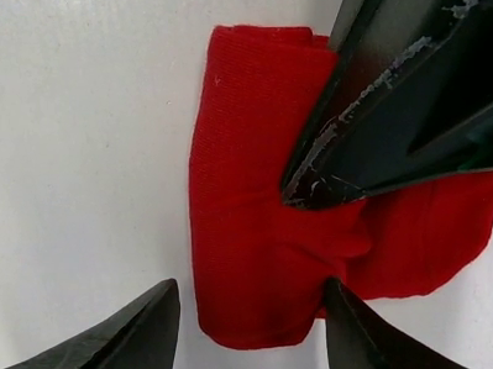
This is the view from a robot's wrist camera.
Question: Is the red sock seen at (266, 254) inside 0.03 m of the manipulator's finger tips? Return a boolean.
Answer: true

